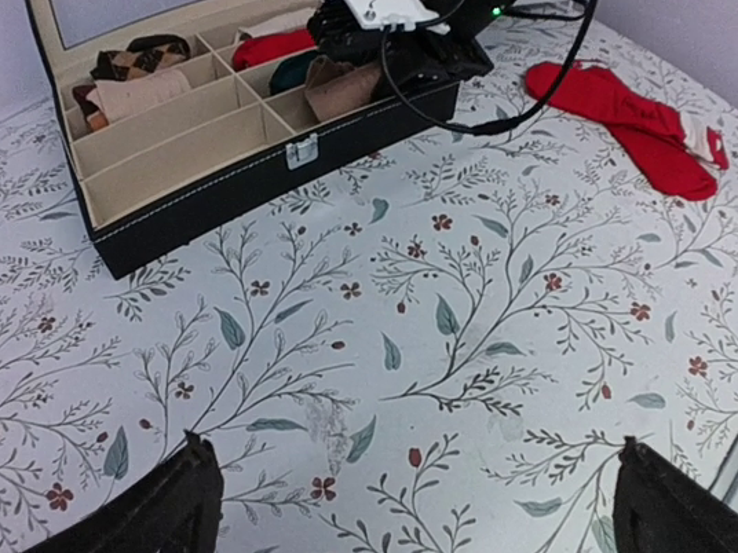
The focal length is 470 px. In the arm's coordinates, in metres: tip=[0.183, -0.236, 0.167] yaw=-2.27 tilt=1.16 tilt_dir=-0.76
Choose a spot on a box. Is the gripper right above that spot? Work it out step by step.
Box: at (165, 175)
Going straight down, the gripper lands at: (376, 532)
Gap right in the image ≈ -0.184 m
Gap up in the image ≈ 0.240 m
Image right, in the arm's axes = (cos(yaw), sin(yaw)) = (cos(-2.27), sin(-2.27)) = (-0.644, -0.765)
Image up, in the arm's axes = (-sin(yaw), cos(yaw)) = (0.765, -0.644)
Move = gap right · image right + gap up · image up = -0.184 · (-0.644, -0.765) + 0.240 · (0.765, -0.644) = (0.302, -0.014) m
Target = tip + move = (0.183, -0.236) + (0.302, -0.014) = (0.485, -0.250) m
Distance to move = √(0.302² + (-0.014)²) = 0.302 m
Lined up (within 0.02 m)? 0.302 ≥ 0.02, so no
